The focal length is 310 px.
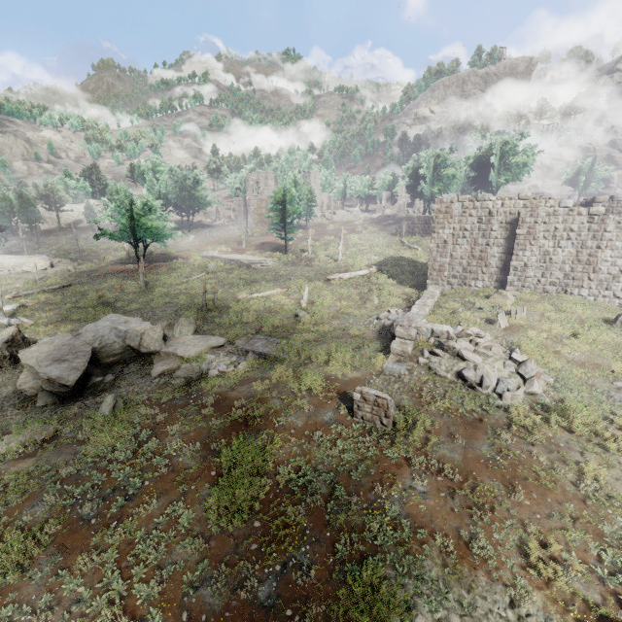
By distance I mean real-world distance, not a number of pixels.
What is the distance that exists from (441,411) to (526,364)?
4.34 m

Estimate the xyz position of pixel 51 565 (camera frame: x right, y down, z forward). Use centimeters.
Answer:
(-581, 568, 695)

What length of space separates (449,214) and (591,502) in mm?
17511

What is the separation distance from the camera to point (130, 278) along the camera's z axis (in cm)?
3812

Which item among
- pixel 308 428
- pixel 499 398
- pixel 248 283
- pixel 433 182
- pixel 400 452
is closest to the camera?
pixel 400 452

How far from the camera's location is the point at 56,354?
15836 mm

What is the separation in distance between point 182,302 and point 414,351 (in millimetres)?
20311

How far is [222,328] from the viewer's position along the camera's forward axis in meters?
19.9

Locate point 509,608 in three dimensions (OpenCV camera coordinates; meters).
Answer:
(3.98, 5.96, 6.23)

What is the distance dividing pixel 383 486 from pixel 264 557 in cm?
348

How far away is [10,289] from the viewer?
35.0m

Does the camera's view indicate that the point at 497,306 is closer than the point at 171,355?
No

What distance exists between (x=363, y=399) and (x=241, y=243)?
4910cm

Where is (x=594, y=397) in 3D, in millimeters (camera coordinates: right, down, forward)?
(10426, 3201, 11445)

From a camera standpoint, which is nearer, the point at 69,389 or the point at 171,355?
the point at 69,389

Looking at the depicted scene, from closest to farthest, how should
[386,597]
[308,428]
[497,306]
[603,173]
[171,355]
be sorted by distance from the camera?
[386,597] < [308,428] < [171,355] < [497,306] < [603,173]

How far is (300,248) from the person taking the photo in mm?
45812

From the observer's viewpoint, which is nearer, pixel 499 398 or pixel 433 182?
pixel 499 398

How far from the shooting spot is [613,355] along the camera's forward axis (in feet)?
45.6

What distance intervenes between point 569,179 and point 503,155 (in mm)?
27107

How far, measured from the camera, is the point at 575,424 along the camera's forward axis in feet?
33.2

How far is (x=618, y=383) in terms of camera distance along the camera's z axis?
12094 millimetres

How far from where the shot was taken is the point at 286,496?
8.44 m
